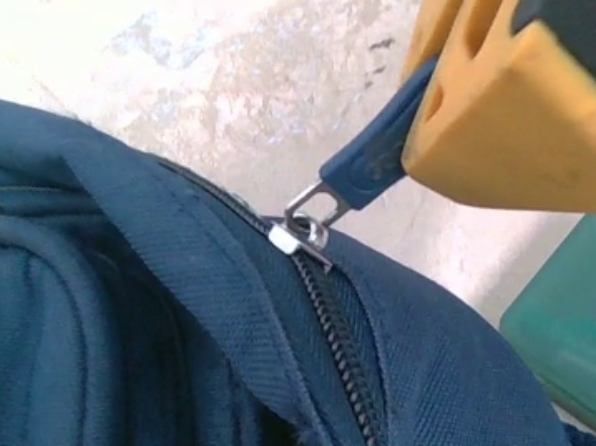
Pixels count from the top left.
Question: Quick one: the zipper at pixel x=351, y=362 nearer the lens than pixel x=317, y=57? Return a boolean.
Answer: true

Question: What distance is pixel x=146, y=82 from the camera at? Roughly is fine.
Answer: About 34 centimetres.

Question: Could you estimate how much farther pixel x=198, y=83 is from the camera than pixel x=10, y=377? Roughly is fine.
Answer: Looks like 19 centimetres.

